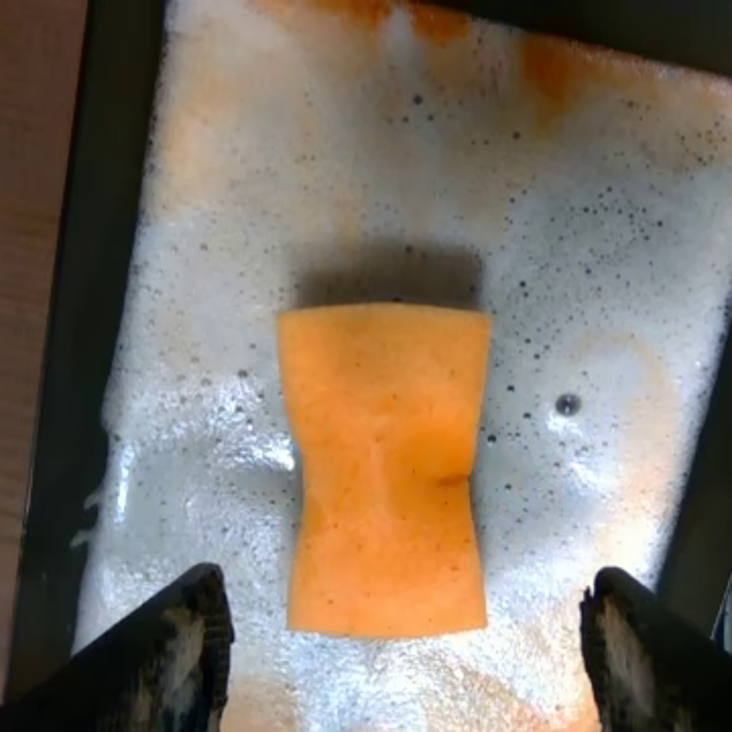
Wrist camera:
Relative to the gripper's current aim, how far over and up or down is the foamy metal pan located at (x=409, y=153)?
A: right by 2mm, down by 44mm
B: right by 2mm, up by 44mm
B: right by 2mm, up by 44mm

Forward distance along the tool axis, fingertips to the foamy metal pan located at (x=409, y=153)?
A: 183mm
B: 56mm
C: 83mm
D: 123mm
D: 123mm

